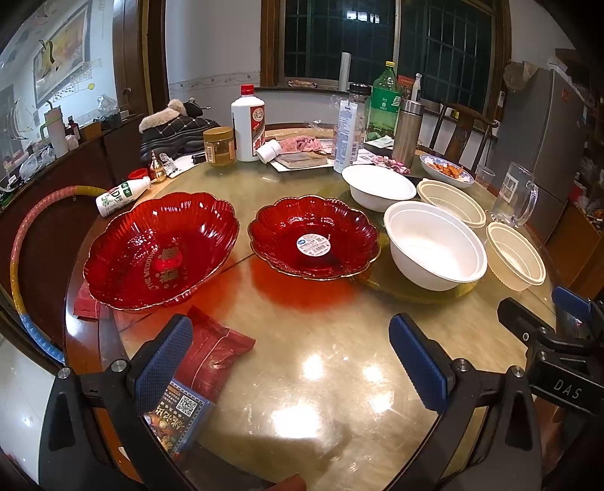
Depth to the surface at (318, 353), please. 23.1 centimeters.
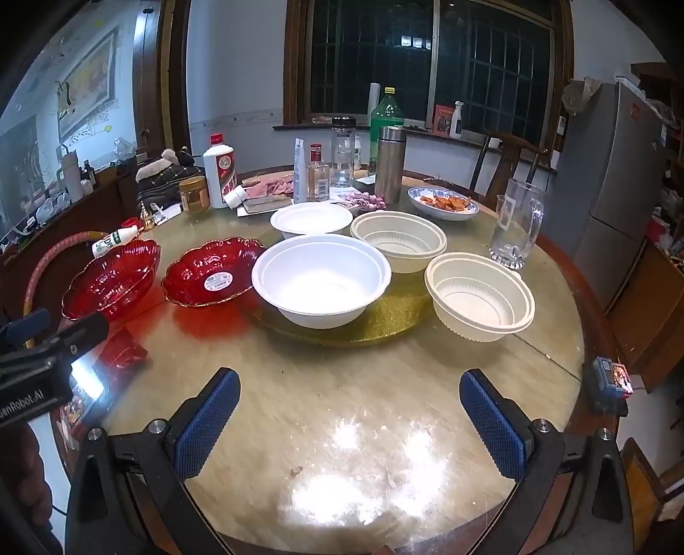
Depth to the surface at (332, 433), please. 22.4 centimeters.
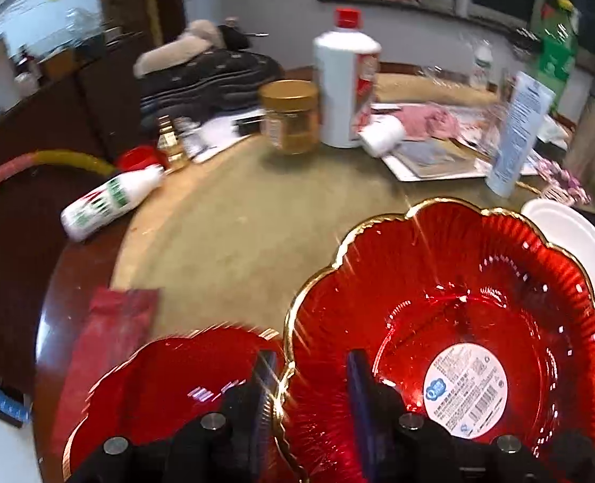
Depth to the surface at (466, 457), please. 5.9 centimeters.
